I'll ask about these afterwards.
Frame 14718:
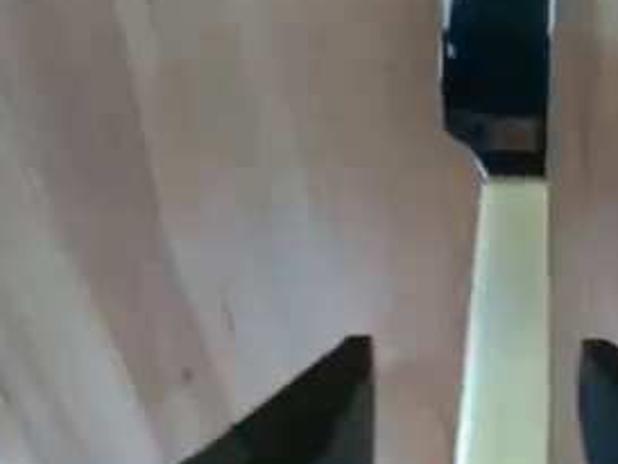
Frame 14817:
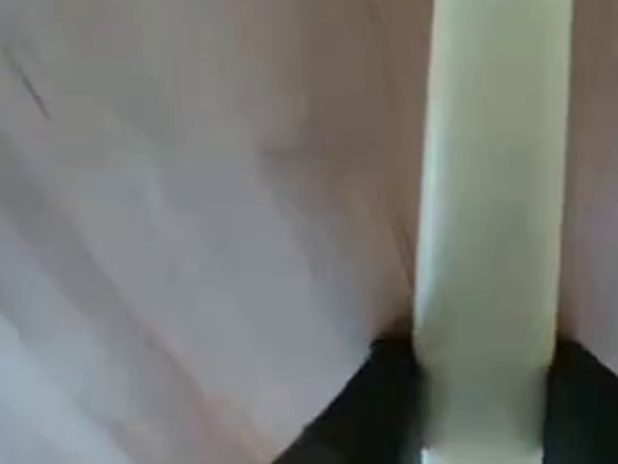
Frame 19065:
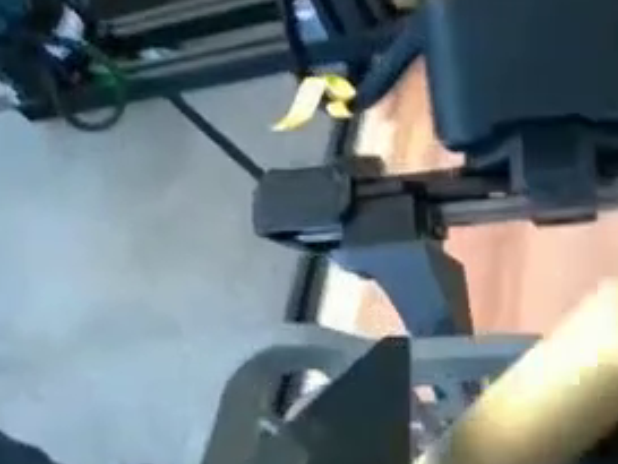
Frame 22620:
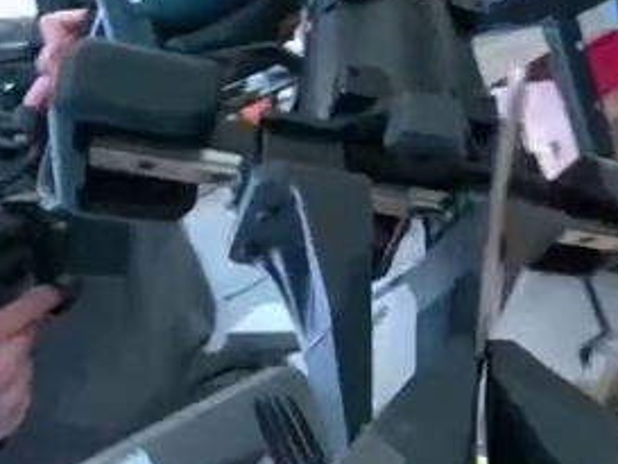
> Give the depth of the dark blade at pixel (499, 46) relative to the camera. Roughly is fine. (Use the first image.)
about 9 cm
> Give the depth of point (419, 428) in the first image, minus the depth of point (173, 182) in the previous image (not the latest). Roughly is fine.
-149 cm
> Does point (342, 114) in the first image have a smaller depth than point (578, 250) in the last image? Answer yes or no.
yes
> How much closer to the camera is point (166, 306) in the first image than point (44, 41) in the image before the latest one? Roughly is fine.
39 cm
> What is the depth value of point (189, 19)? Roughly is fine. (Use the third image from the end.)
about 8 cm
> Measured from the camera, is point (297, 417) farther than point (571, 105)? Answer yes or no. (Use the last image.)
no
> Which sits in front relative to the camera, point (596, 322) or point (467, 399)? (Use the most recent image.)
point (467, 399)
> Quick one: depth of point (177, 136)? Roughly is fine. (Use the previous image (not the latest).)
about 171 cm
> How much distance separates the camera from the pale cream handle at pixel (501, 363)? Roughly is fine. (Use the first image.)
about 11 cm
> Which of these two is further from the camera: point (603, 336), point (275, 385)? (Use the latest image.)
point (603, 336)
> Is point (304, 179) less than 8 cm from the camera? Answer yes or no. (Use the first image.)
no
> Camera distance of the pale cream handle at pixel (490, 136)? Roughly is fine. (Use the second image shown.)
about 8 cm
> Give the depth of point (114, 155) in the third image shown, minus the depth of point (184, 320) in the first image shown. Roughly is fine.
165 cm
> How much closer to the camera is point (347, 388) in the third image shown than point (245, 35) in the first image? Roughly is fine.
3 cm
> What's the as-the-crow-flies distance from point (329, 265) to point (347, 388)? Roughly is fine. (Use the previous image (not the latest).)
about 28 cm
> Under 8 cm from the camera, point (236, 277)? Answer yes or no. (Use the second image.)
no
